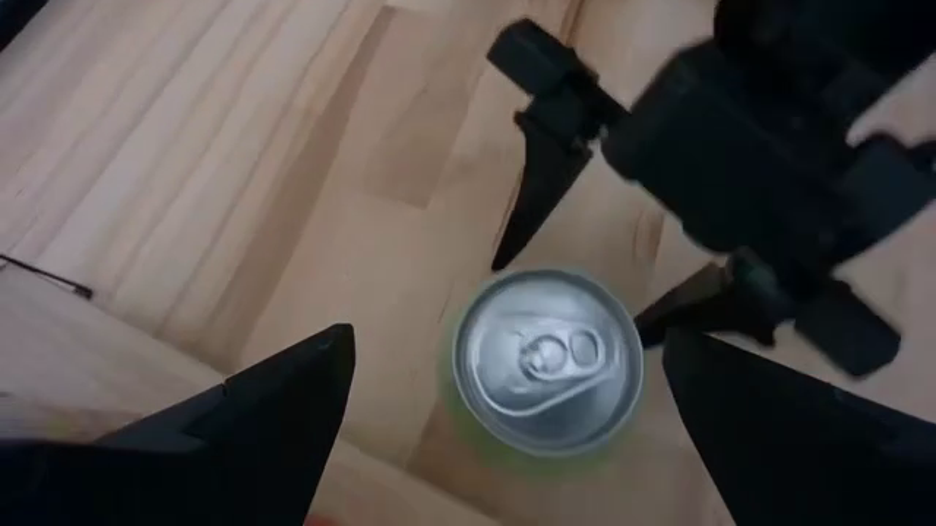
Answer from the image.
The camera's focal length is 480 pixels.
Find the true width of the can.
[a] 2.0 inches
[b] 0.5 inches
[c] 1.0 inches
-> a
